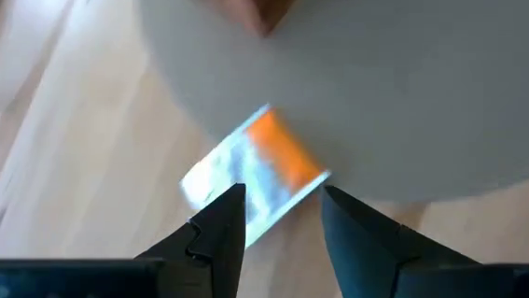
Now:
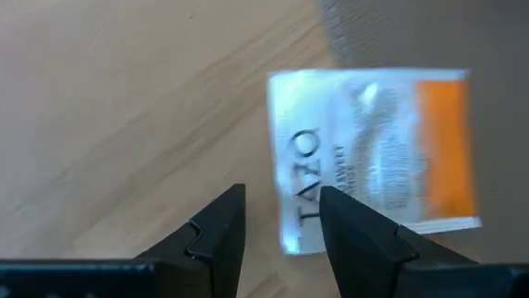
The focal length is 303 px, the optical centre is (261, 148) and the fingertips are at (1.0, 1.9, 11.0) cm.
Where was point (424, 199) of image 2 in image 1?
[285, 185]
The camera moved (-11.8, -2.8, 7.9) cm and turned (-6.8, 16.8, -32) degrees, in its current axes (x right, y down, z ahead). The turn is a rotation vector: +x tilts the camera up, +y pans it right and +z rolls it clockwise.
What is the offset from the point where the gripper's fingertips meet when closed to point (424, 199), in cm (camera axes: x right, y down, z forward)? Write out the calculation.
In image 1: (285, 185)
Lens distortion: small
With the camera's turn undone = (285, 185) rotated by (6.8, -16.8, 32) degrees = (186, 133)
Shift in x = 186 - 424 = -238 px
Pixels from centre = 186 - 261 = -75 px
Depth = (focal length × move right - pixels from centre × move ahead) / shift = (303 × (-11.8) - (-75) × 7.9) / (-238) = (-3575.4 - (-592.5)) / (-238) = -2982.9 / (-238) = 12.5 cm
Right of the camera = (x - centre x) × depth / focal length = (424 - 261) × 12.5 / 303 = 6.7 cm
Down from the camera = (y - centre y) × depth / focal length = (199 - 148) × 12.5 / 303 = 2.1 cm
Offset = (right, down, depth) - fingertips = (6.7, 2.1, 12.5) - (1.0, 1.9, 11.0) = (5.7, 0.2, 1.5) cm
Would closing now pinch that exact spot? no
